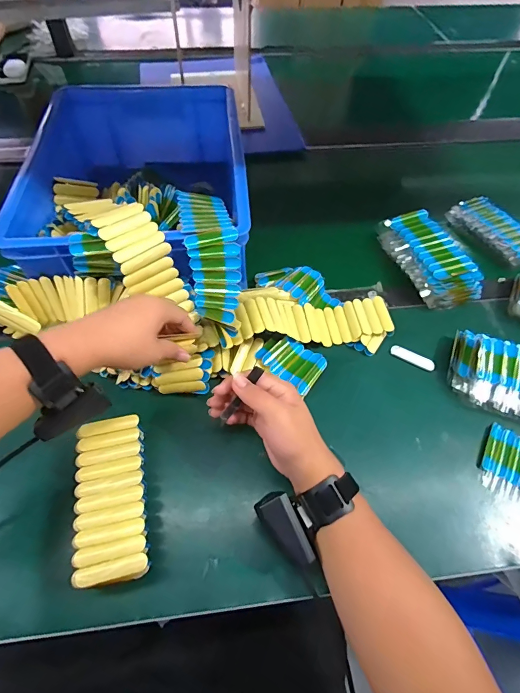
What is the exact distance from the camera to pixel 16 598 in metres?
0.37

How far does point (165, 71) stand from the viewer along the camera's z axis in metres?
1.03

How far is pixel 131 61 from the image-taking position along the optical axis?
108.5cm

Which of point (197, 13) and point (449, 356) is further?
point (197, 13)

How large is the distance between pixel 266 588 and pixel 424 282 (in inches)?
17.72

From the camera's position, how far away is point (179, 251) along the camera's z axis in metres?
0.45

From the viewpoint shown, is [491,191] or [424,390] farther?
[491,191]

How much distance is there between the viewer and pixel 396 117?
243.3cm

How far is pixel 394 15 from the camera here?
2033 millimetres

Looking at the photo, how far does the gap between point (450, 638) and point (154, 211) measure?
56.5 cm

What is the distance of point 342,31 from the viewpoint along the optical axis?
2252 millimetres

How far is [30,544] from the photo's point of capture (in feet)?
1.30

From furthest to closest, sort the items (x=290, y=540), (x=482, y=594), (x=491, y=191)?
(x=491, y=191)
(x=482, y=594)
(x=290, y=540)

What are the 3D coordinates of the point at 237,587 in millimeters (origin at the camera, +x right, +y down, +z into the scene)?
(-23, 249, 387)

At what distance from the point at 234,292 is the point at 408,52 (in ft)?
7.91

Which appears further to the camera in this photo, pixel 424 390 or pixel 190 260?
pixel 424 390

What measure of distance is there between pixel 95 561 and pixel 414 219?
0.64 meters

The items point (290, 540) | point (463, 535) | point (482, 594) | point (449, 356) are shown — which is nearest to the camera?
point (290, 540)

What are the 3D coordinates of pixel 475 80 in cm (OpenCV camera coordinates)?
(121.7, -150.3, 211.2)

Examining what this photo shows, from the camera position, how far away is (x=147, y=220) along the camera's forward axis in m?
0.45

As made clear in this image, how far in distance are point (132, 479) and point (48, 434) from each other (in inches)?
3.64

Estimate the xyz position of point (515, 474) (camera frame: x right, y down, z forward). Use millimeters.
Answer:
(302, 152, 442)

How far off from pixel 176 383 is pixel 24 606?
26.6 centimetres
